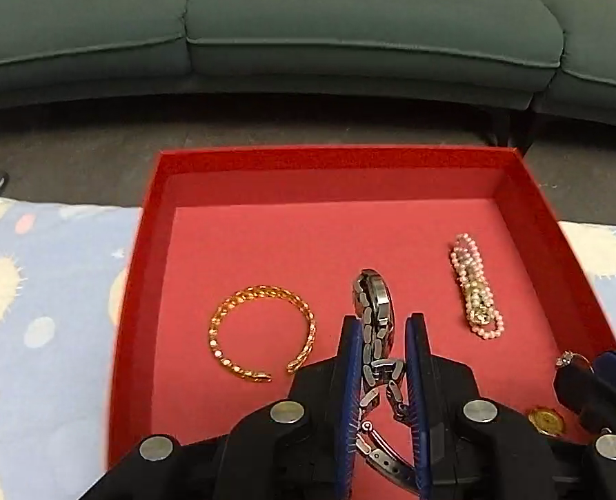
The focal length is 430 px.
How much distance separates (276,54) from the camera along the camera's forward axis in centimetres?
67.2

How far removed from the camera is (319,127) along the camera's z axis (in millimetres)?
976

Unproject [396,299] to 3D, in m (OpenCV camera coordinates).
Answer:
(0.051, 0.030, 0.246)

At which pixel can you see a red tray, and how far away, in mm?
[192,175], 267 mm

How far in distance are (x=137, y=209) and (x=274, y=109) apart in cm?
79.9

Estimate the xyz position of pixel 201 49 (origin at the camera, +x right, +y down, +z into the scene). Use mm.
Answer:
(-199, -344, 677)

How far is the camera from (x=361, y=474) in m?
0.184

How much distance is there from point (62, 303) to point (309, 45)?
1.901 ft

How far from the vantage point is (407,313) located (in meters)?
0.240

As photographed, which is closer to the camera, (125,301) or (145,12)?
(125,301)

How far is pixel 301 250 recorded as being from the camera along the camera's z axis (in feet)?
0.878

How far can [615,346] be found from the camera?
0.552 feet

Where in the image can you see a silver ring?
(566,358)

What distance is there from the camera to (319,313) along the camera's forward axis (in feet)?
0.791

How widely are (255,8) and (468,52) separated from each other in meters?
0.376

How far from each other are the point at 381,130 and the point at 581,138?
594mm

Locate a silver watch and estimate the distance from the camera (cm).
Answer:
(375,306), 12.0 cm

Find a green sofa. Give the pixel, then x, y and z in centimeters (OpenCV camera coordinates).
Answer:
(372,10), at (9.4, -39.9, 62.9)

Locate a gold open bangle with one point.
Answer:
(261, 334)

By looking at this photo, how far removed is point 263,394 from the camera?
0.210 meters

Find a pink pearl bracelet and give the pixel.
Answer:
[477,287]

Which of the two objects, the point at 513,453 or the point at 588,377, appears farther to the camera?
the point at 588,377

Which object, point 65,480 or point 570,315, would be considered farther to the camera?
point 570,315
